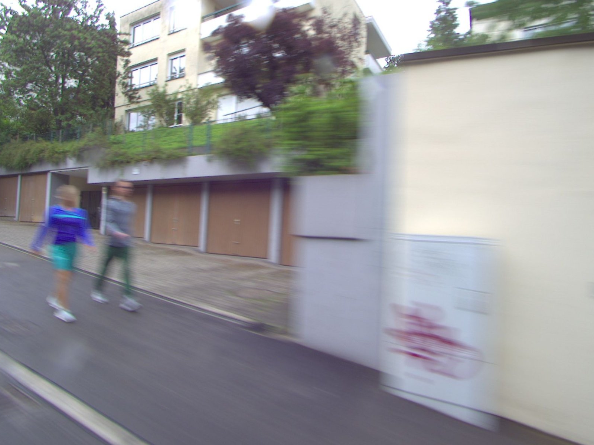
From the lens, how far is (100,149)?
47.9ft

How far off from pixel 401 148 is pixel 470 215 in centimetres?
94

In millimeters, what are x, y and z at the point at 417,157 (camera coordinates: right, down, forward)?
(1239, -639, 3880)

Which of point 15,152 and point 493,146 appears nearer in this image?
point 493,146

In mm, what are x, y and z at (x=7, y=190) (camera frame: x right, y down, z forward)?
(-15797, -1711, 19120)

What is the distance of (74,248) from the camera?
471 centimetres

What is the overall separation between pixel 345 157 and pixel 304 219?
32.8 inches

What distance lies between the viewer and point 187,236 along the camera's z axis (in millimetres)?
13120

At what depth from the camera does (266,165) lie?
10685mm

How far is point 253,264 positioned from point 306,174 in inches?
254

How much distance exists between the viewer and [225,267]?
32.0 feet

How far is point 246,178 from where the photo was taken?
11.6 metres

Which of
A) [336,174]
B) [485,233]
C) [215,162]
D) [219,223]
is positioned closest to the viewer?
[485,233]

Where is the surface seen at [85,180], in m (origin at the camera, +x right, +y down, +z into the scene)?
(-10.88, -2.09, 18.26)

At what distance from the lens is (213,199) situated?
497 inches

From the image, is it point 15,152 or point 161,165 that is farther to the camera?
point 15,152

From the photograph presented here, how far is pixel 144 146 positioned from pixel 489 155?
41.6 feet

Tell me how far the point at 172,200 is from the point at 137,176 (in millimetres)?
1564

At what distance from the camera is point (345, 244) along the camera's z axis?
413 cm

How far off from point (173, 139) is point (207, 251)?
5.96 metres

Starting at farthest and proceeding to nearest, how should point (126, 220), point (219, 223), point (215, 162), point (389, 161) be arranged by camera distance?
point (219, 223)
point (215, 162)
point (126, 220)
point (389, 161)

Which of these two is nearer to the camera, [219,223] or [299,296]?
[299,296]

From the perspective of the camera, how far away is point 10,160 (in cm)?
1788
